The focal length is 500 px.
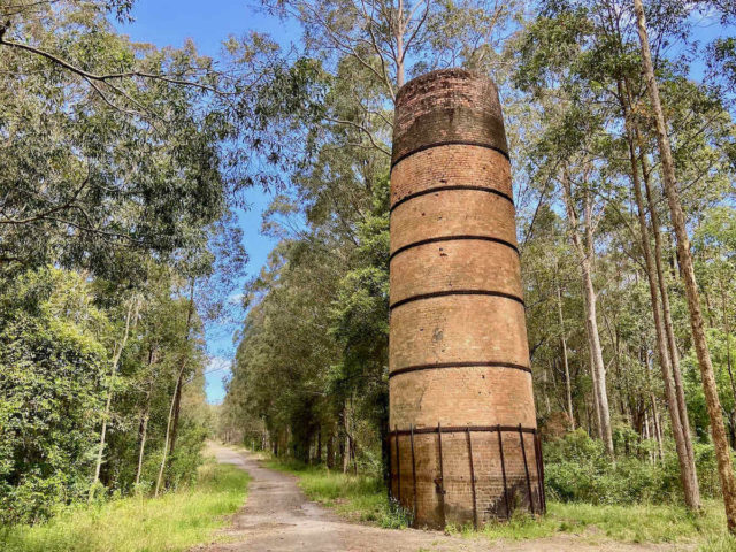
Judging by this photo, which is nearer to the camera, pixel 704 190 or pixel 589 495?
pixel 589 495

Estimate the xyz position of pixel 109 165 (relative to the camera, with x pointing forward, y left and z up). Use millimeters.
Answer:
(8586, 4461, 1918)

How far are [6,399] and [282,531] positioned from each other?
22.7ft

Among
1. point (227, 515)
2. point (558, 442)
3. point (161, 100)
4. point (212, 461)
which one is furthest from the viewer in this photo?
point (212, 461)

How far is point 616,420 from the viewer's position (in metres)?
28.5

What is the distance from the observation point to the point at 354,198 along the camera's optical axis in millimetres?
20531

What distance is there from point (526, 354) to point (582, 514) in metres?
3.31

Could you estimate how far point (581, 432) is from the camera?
53.8 feet

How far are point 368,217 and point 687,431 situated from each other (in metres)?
10.1

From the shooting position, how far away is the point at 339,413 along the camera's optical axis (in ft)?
74.8

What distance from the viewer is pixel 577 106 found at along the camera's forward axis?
1280 centimetres

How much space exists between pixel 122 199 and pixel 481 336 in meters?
7.13

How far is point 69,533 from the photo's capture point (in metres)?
8.09

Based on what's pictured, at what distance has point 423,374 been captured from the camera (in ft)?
32.4

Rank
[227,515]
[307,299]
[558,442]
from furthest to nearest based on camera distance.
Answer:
[307,299], [558,442], [227,515]

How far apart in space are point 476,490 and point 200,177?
738cm

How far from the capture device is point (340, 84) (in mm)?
18312

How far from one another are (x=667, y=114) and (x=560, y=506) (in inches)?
336

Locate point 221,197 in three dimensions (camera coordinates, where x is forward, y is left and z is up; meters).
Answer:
(8.71, 2.57, 1.38)

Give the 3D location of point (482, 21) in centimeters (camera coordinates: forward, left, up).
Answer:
(1842, -424, 944)

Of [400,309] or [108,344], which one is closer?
[400,309]

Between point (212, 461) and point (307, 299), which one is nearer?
point (307, 299)

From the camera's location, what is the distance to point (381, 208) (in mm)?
16609
